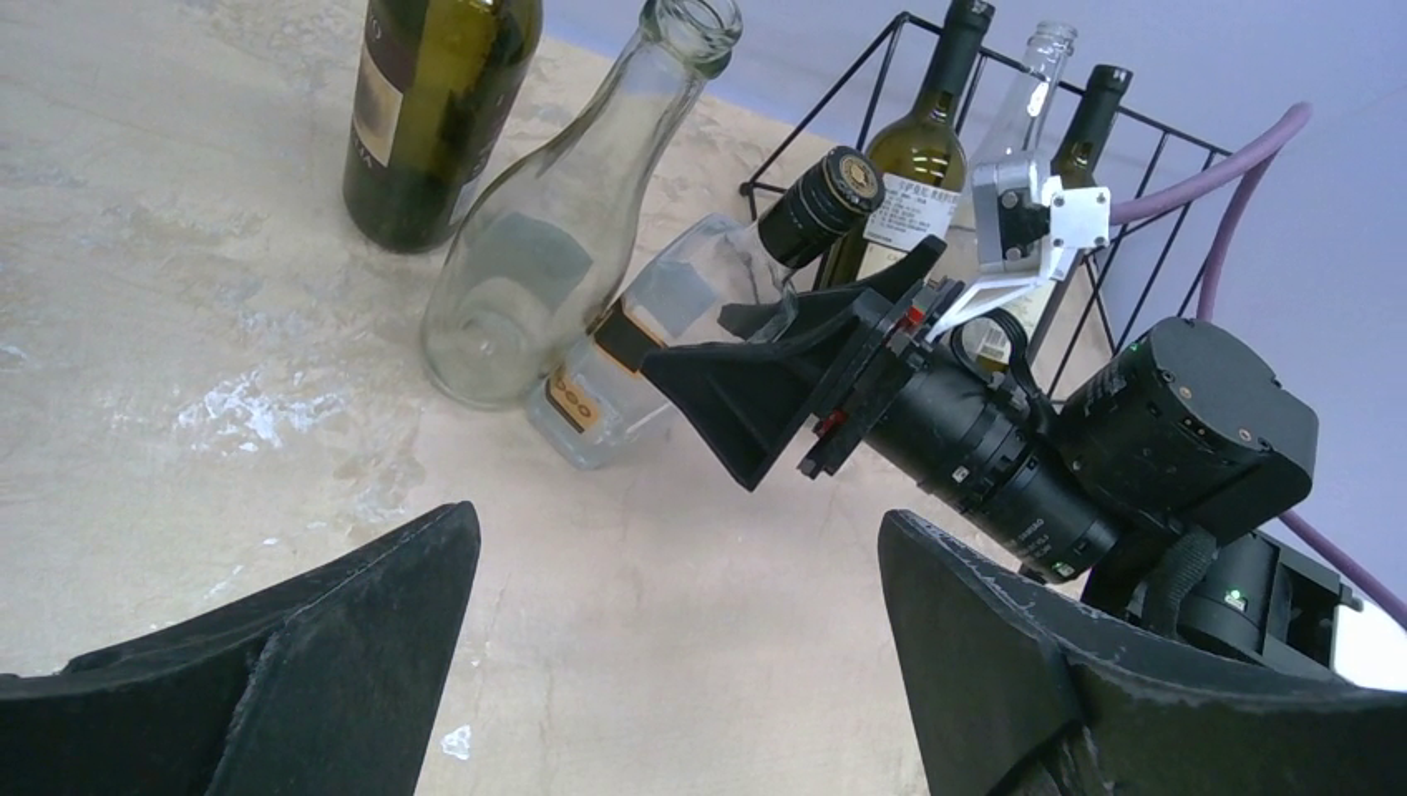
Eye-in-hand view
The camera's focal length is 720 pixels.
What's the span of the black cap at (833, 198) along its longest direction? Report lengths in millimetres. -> 52 mm
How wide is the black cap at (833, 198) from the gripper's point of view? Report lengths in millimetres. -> 26 mm
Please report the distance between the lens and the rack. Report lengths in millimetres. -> 517 mm
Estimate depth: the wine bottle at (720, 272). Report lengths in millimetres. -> 317 mm
